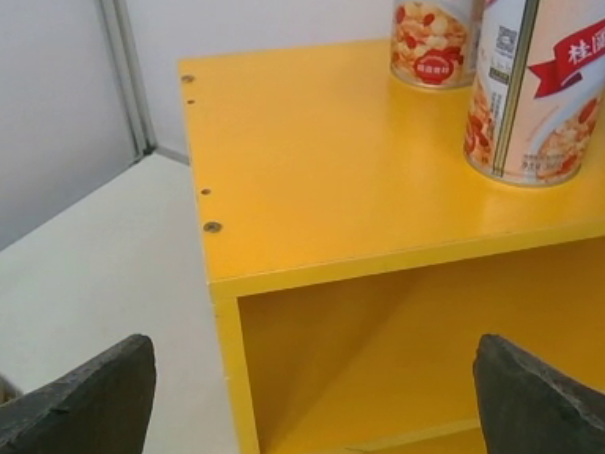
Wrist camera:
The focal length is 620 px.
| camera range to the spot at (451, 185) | 0.324 m. |
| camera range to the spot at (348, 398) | 0.407 m. |
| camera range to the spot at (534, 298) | 0.474 m. |
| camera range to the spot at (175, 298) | 0.758 m. |
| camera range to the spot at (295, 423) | 0.392 m. |
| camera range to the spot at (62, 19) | 0.882 m. |
